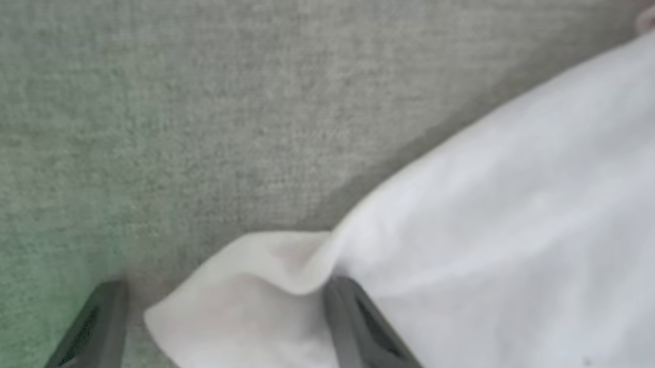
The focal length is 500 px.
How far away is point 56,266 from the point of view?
0.307ft

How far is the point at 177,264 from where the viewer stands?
0.102m

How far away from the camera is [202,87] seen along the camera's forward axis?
97 millimetres

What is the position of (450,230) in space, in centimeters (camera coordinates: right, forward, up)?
(2.7, 11.9, -1.1)

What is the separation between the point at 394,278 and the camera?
116mm

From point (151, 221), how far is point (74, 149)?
0.069ft

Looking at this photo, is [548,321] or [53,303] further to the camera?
[548,321]

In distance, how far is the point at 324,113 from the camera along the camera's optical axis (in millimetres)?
106

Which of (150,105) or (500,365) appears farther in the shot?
(500,365)

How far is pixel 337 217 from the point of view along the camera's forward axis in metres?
0.111

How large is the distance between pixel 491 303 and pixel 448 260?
1.5 cm

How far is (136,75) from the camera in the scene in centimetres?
9.3

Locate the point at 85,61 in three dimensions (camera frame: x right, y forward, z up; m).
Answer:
(-0.045, 0.089, 0.024)

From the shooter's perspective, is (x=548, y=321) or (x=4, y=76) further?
(x=548, y=321)

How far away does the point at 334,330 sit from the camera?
101 millimetres

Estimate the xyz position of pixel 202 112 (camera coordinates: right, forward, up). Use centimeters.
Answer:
(-2.5, 9.8, 1.4)

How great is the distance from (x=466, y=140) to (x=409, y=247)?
0.026 metres

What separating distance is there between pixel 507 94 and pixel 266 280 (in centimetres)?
6.7

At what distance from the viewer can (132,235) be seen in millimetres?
98

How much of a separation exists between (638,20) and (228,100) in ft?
0.312
